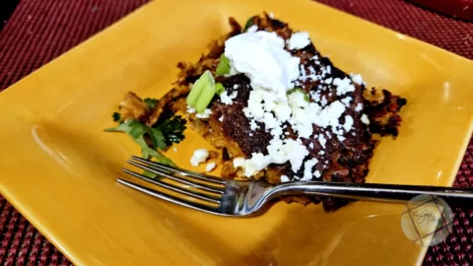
[request] How long is it, the fork tine at <169, 198>? Answer in meters.
[reply] 0.05 metres
[request] What's the span of the sour cream dollop along its longest direction? Answer in meters.
[reply] 0.04 metres
